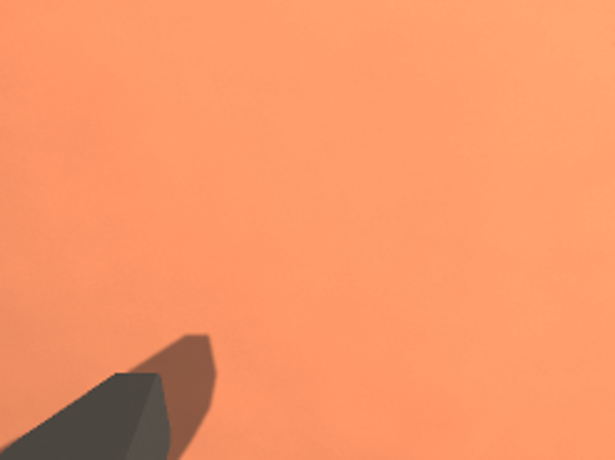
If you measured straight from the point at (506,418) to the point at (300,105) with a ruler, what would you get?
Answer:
9 centimetres.
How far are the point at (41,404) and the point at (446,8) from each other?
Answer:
16 centimetres.
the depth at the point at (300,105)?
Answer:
24 centimetres.
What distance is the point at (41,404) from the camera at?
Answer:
31 centimetres.
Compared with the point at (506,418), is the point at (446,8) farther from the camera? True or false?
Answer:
False.
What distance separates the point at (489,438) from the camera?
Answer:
27 centimetres.
